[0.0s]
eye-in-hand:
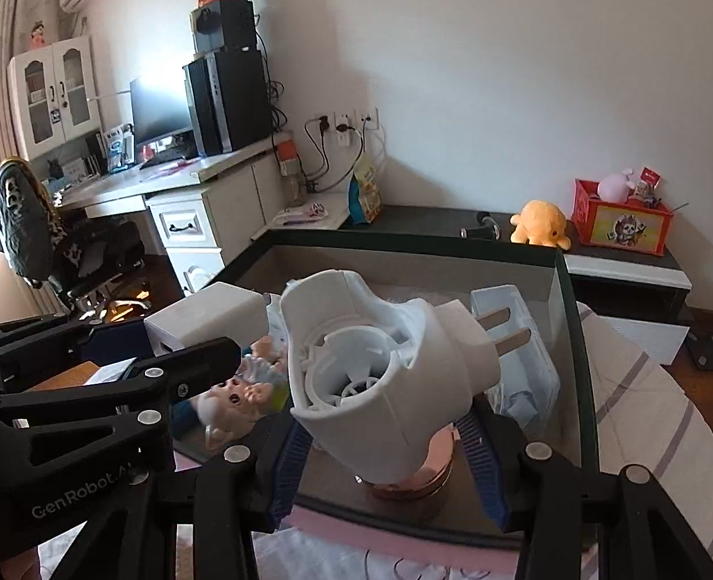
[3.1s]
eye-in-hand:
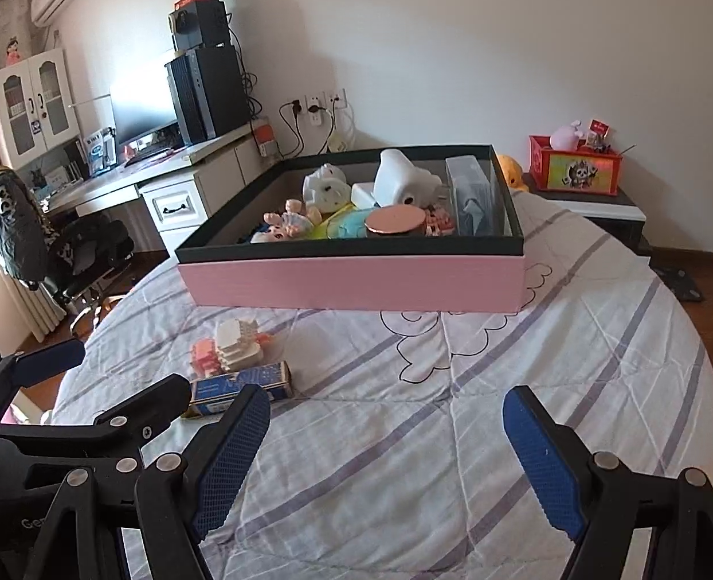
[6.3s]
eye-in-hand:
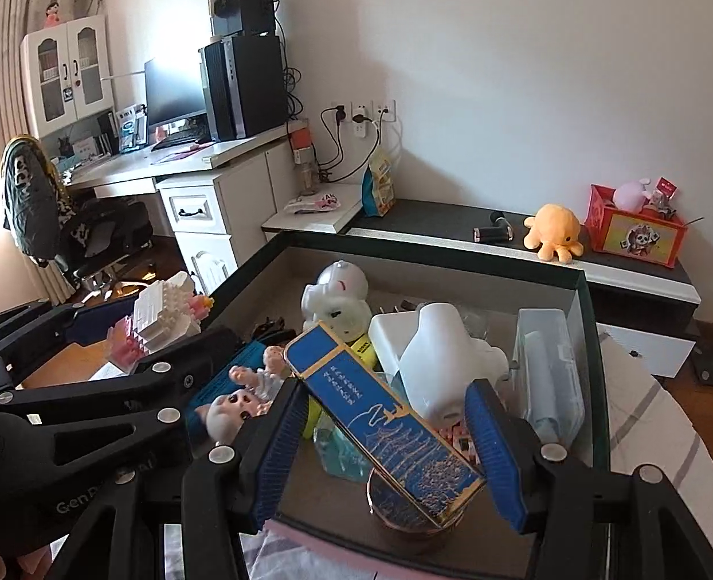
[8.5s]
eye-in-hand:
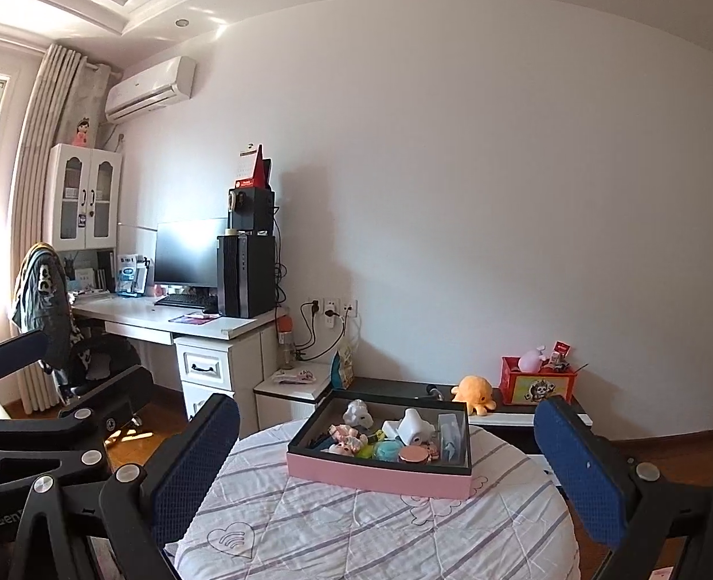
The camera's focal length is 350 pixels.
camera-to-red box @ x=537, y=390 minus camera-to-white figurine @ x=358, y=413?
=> 71.7 cm, approximately.
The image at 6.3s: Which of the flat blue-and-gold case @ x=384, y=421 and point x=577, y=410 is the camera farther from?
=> Point x=577, y=410 is farther.
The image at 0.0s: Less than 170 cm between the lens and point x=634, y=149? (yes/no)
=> yes
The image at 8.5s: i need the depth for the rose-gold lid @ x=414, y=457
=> 47.8 cm, roughly.
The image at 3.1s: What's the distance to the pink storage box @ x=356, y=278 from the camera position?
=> It's 24.9 cm away.
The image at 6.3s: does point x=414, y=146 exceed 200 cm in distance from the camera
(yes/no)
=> no
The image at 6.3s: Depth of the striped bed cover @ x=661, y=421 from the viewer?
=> Maybe 17.4 cm.
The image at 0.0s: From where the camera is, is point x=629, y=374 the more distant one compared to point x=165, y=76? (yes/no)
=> no
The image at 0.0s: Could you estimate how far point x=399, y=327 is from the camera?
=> Approximately 9.7 cm.
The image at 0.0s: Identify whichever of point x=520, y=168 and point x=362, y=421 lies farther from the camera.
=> Point x=520, y=168 is further away.
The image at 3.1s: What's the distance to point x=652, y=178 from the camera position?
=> Close to 108.9 cm.
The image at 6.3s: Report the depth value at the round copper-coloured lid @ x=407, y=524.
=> Maybe 12.0 cm.
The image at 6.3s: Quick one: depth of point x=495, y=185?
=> Approximately 117.0 cm.
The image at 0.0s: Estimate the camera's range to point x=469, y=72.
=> Maybe 99.1 cm.
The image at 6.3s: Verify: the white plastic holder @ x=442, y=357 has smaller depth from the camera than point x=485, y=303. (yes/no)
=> yes
